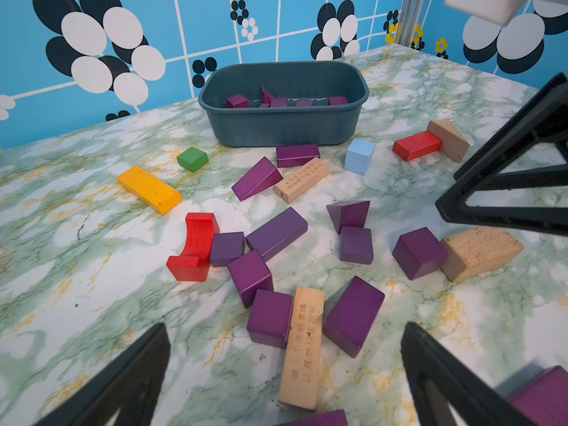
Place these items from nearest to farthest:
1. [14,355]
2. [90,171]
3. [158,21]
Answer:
[14,355] → [90,171] → [158,21]

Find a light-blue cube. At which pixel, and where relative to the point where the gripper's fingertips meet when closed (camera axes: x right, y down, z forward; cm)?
(359, 156), offset (9.8, -11.3, 20.4)

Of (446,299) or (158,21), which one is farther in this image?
(158,21)

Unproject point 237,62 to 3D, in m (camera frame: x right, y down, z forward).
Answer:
(-0.102, -0.308, 0.502)

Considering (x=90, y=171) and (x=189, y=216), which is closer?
(x=189, y=216)

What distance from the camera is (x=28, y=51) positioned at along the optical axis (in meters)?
0.34

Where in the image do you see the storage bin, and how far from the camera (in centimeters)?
(282, 126), 32.2 centimeters

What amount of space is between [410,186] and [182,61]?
0.46m

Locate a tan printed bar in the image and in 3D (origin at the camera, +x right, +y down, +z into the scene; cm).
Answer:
(301, 347), at (1.3, 9.2, 18.2)

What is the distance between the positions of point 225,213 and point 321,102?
28.3 centimetres

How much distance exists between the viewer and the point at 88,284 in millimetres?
232

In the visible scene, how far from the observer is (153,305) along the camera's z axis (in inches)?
8.59

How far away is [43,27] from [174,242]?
0.38m

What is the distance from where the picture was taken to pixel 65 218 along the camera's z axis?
28.5 centimetres

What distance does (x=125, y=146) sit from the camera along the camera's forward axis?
1.237 ft

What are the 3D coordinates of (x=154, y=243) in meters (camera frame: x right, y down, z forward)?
(-0.141, 0.031, 0.260)

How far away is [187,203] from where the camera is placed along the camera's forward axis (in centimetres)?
29.6

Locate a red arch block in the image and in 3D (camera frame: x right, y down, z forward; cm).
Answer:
(196, 242), at (-8.9, 2.8, 24.5)

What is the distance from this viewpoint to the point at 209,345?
0.20 meters

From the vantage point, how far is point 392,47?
64.0 cm

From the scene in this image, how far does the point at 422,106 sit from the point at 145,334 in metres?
0.51
